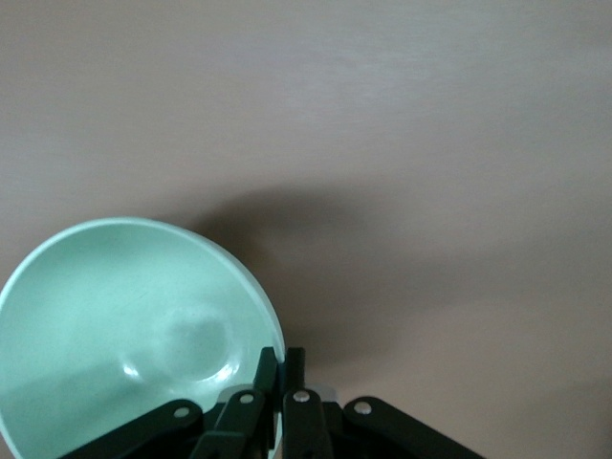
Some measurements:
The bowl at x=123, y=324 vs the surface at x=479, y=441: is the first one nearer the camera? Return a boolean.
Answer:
True
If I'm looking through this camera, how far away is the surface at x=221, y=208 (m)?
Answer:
It's about 0.215m away.
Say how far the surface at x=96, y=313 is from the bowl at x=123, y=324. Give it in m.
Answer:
Straight line: 0.016m.
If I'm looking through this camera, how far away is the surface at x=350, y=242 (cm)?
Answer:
Roughly 21.8cm from the viewpoint.
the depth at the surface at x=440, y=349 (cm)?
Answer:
The camera is 23.3cm from the surface at x=440, y=349.
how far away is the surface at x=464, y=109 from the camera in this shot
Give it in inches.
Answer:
Depth: 7.9in.
